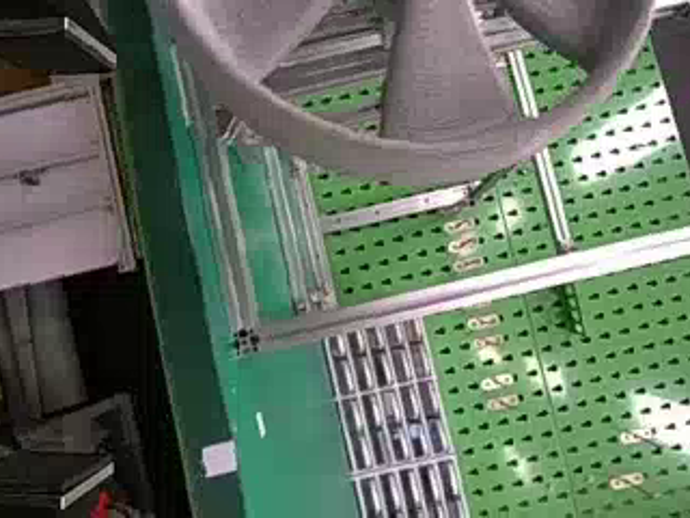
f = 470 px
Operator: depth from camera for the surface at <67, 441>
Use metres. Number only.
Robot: 0.885
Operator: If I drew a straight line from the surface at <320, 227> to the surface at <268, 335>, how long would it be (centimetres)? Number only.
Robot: 83.8
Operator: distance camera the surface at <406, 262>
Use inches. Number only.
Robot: 46.6
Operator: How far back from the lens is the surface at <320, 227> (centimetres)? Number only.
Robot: 117.4
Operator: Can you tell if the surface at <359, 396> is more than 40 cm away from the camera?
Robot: yes
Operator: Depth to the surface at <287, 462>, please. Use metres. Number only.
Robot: 0.434
